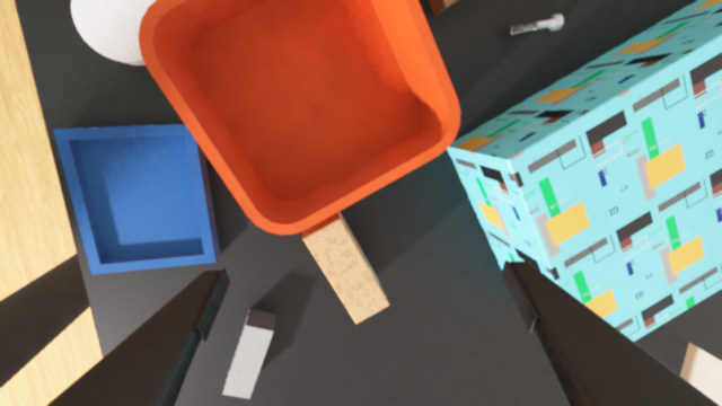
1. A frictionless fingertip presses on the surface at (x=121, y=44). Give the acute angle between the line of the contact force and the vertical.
0°
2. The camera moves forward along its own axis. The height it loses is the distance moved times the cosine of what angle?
18°
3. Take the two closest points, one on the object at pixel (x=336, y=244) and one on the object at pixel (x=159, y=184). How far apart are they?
2.6 inches
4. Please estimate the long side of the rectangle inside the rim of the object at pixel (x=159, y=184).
3.4 inches
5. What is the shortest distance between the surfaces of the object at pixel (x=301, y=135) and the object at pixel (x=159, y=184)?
0.3 inches
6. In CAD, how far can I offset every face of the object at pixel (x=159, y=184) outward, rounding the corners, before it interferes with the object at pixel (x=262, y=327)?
2.1 inches
